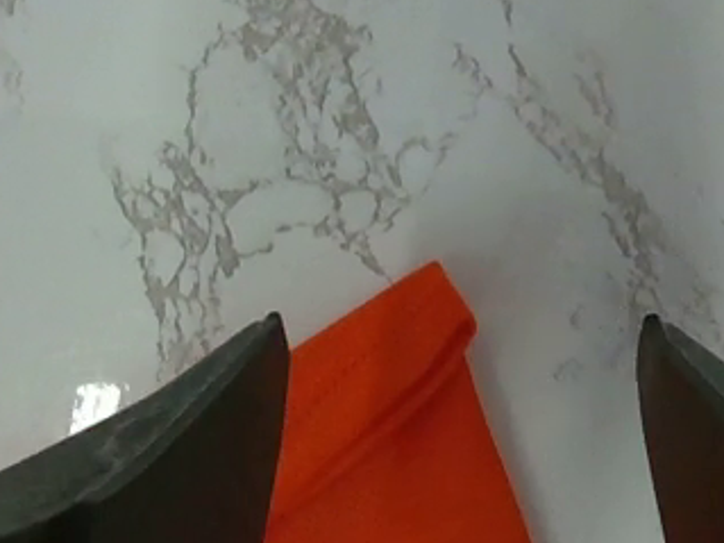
(1) The spot at pixel <112, 130> and the spot at pixel <17, 532>: which is further from the camera?
Solution: The spot at pixel <112, 130>.
(2) How far away does the spot at pixel <436, 405> sit from the point where this was shot? (in mm)
Solution: 199 millimetres.
(3) Checking: how far is the spot at pixel <48, 226> from my camera right now? (in mm)
Solution: 210 millimetres.
(4) What's the distance to the spot at pixel <332, 96> from the camera position? (in mm)
Solution: 202 millimetres.
(5) Depth reading at the spot at pixel <323, 455>? (in mm)
Solution: 199 millimetres.
(6) Camera distance of the spot at pixel <153, 51>? (in mm)
Solution: 207 millimetres.
(7) Measure the straight-line distance from the spot at pixel <112, 130> to the spot at pixel <17, 532>. (in mm)
Solution: 149 millimetres.
